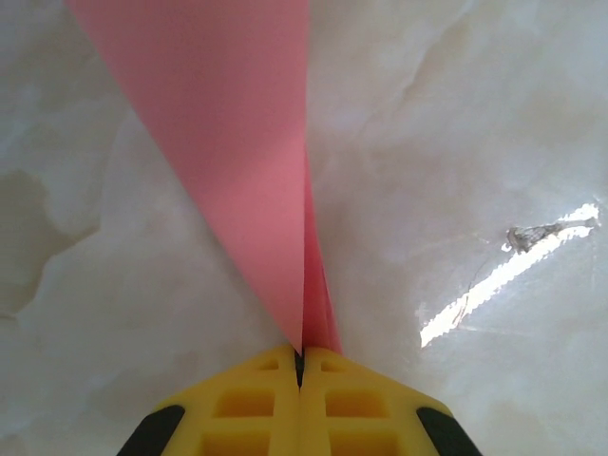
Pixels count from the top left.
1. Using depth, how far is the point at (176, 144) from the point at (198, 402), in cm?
~5.5 cm.
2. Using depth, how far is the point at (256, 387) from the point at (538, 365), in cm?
~7.2 cm.
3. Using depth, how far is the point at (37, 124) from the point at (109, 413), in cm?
~7.7 cm.
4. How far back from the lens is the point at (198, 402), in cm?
~6.5 cm.
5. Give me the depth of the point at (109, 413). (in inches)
~3.9 in.
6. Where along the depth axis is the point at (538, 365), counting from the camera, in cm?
~9.3 cm.
